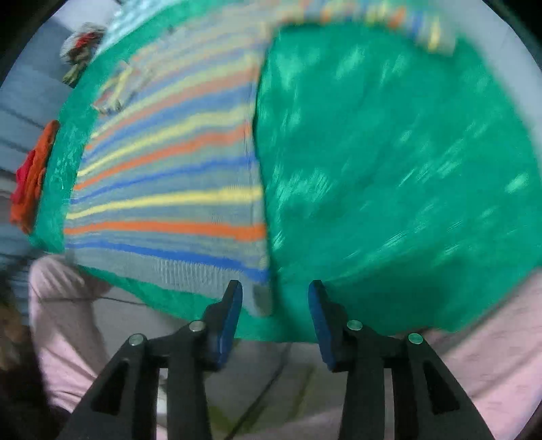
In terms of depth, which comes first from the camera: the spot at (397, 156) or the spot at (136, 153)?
The spot at (397, 156).
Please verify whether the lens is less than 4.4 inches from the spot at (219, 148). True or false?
False.
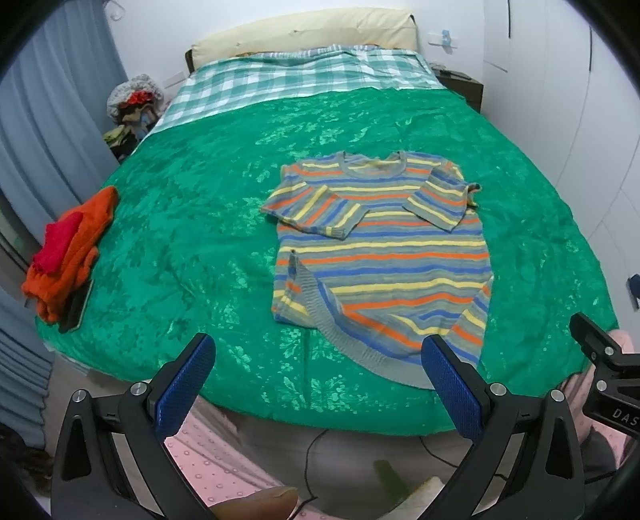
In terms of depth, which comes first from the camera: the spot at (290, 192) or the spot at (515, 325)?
The spot at (515, 325).
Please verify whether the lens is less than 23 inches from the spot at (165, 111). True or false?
False.
